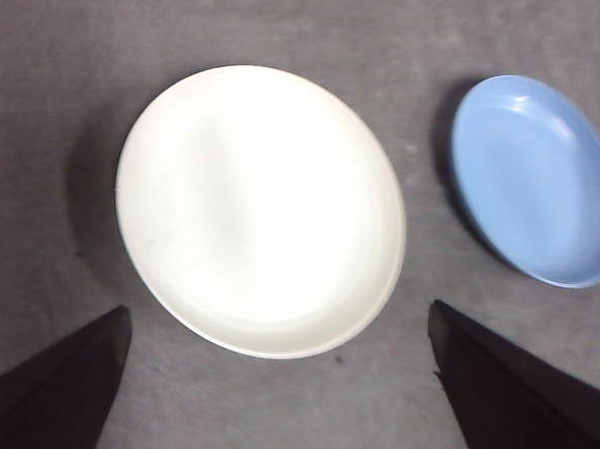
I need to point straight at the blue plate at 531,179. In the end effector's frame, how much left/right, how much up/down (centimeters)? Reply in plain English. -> The alignment correction needed for the blue plate at 531,179 in the gripper frame is 23 centimeters right and 6 centimeters down.
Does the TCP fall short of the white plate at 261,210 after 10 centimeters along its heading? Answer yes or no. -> yes
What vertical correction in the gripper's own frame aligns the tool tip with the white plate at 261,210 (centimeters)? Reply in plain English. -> The up/down move of the end effector in its own frame that lines it up with the white plate at 261,210 is 5 centimeters down.
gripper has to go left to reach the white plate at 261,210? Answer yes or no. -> yes
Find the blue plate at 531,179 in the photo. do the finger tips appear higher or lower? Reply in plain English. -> The finger tips are lower in the photo.
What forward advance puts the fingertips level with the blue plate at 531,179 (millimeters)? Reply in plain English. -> The fingertips would draw even with the blue plate at 531,179 after a forward move of 314 millimeters.
